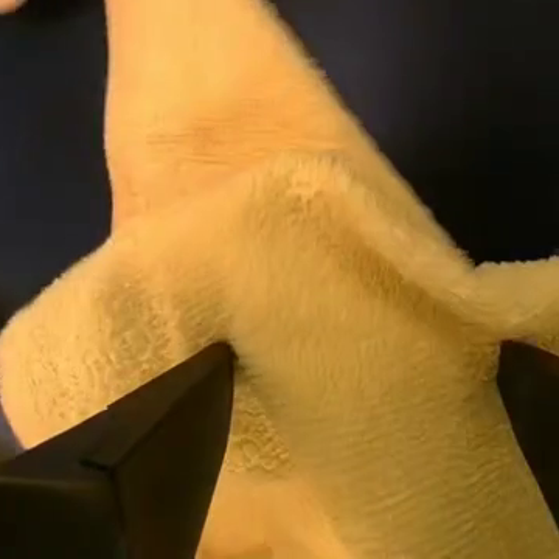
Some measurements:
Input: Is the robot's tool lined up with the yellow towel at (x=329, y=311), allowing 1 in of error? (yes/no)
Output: Yes
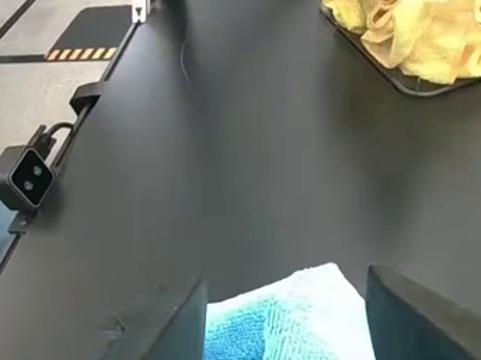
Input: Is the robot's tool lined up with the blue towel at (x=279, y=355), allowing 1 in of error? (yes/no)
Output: No
